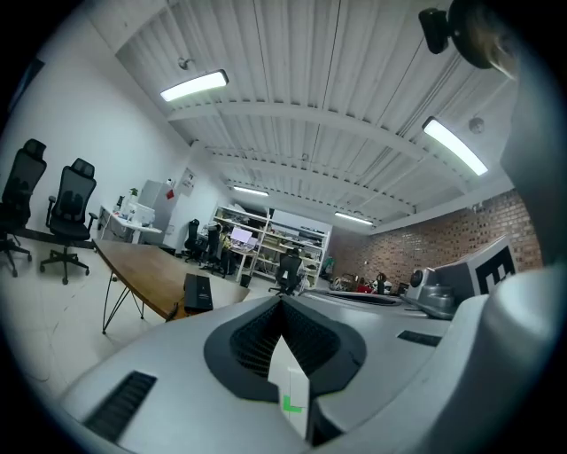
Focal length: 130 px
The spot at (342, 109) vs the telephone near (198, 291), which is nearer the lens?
The telephone near (198, 291).
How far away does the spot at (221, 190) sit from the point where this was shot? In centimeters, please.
~401.7 centimeters.
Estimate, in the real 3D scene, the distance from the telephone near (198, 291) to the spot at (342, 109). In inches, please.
~80.7 inches.
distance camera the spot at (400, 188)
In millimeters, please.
~2055 millimeters.
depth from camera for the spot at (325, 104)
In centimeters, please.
~120.3 centimeters.
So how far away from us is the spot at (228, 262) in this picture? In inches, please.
~99.3 inches.
